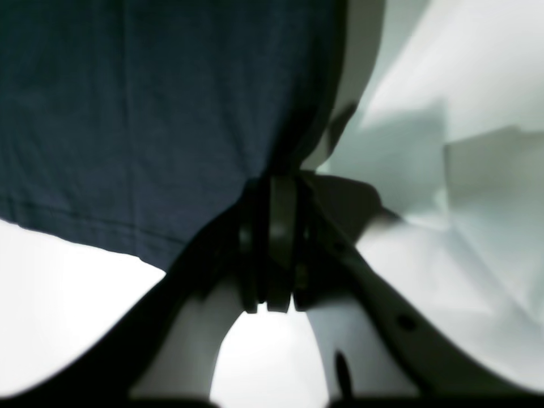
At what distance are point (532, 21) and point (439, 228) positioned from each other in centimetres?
8.6

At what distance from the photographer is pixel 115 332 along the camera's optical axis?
58 mm

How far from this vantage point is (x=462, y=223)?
0.457ft

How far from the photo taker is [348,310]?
0.235 ft

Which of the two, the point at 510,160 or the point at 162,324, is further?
the point at 510,160

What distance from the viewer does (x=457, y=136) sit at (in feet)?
0.43

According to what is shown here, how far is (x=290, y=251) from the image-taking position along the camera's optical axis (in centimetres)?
9.5

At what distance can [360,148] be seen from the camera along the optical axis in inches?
5.83

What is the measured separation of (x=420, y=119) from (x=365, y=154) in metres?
0.03

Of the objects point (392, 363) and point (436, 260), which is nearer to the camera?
point (392, 363)

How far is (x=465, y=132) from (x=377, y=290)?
0.321 ft

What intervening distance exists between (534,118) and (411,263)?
0.08 meters

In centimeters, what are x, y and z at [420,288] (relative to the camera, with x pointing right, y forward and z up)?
(7.6, 15.6, -4.3)

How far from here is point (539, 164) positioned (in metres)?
0.12

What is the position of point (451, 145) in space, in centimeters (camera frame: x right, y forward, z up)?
(7.8, 13.3, 2.5)

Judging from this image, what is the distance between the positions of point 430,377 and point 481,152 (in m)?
0.11

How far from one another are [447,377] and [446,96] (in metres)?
0.12

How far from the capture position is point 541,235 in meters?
0.13

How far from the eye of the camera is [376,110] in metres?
0.14

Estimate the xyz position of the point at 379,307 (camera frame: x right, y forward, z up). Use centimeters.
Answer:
(2.2, 6.3, -2.1)
